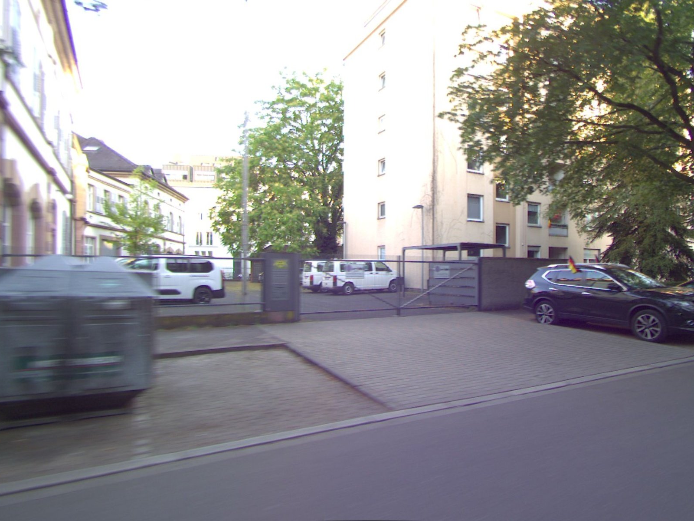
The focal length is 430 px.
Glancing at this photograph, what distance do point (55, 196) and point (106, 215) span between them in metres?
18.7

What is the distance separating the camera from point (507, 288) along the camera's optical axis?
14.8m

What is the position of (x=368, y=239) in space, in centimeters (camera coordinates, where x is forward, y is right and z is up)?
(2971, 156, 139)

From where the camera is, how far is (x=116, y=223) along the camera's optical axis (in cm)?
3624

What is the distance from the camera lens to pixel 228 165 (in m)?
41.1

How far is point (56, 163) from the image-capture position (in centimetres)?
1719

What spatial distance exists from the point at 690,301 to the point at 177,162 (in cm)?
6577

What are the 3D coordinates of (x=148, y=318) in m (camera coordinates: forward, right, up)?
(4.87, -2.18, -0.61)

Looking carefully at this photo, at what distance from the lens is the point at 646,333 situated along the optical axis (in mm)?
9233

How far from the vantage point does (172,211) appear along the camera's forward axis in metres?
48.1

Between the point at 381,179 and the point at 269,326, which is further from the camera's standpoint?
the point at 381,179

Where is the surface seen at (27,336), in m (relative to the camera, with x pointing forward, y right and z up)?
(4.23, -3.01, -0.69)

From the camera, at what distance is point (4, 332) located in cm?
417

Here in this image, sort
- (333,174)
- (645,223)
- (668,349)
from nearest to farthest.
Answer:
(668,349)
(645,223)
(333,174)

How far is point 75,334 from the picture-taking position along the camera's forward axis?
442 centimetres

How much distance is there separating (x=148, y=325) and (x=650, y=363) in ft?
25.1

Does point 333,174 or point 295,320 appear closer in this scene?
point 295,320

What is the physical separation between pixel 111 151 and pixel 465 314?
39539mm

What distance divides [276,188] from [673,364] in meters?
28.7

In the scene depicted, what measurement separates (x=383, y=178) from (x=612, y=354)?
21658 millimetres

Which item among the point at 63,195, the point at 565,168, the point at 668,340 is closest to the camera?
the point at 668,340

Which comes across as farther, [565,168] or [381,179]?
[381,179]

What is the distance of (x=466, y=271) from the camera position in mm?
14191
